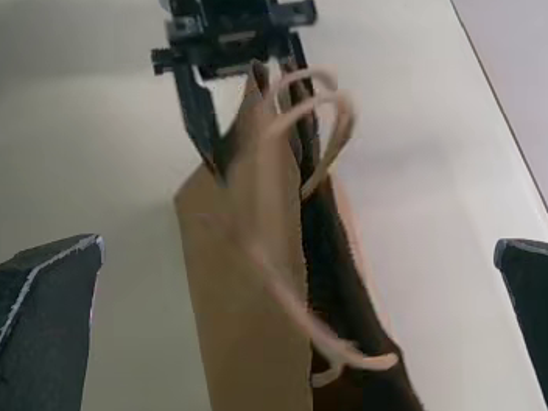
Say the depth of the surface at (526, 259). Close to 3.8 in.
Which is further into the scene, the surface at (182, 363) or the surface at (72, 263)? Probably the surface at (182, 363).
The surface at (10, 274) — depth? Around 3.0 in.
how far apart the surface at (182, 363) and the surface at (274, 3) I get 7.5 in.
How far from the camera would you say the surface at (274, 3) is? Maybe 10.8 in.
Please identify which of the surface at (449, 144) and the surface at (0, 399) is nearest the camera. Pretty sure it's the surface at (0, 399).
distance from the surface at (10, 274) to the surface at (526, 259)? Best guess: 2.9 in.
